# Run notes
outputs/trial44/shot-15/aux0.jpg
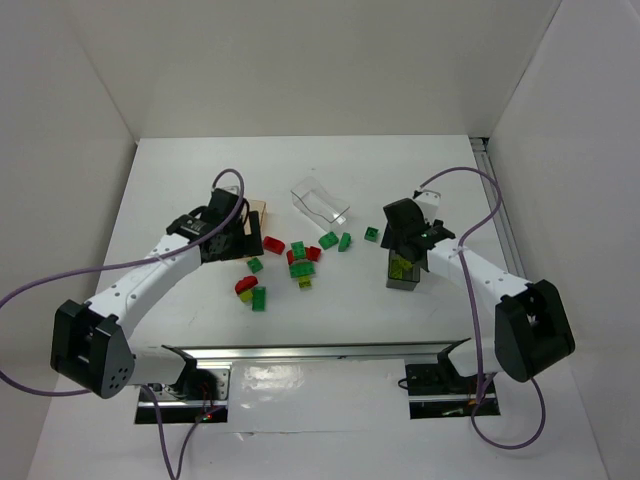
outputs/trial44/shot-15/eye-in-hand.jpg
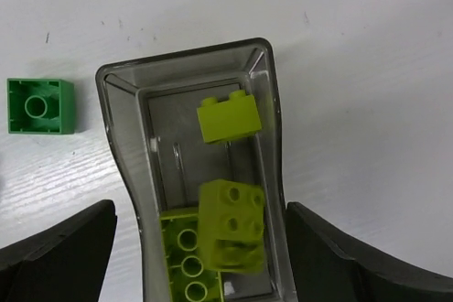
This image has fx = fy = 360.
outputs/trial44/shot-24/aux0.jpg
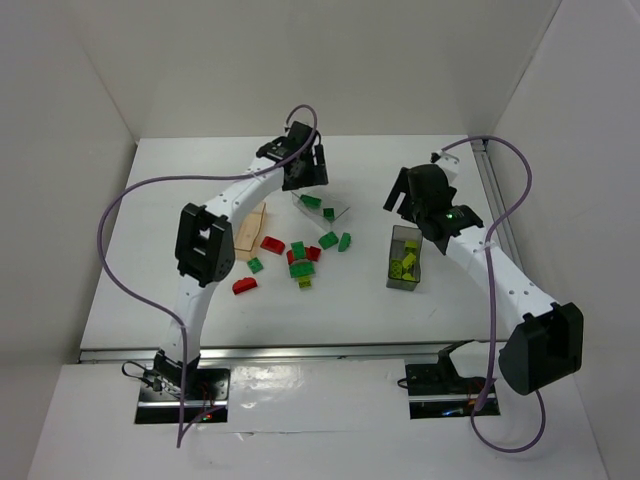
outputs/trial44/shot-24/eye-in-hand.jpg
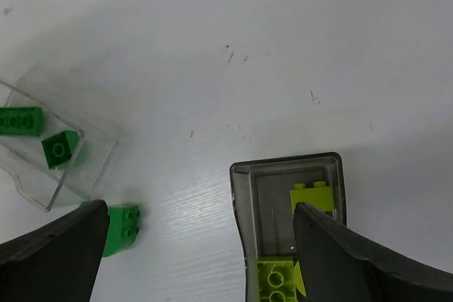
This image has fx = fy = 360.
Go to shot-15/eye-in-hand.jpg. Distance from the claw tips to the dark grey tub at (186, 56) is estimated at 6.8 cm.
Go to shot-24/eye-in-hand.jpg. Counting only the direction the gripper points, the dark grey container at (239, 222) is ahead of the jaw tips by 5.9 cm.
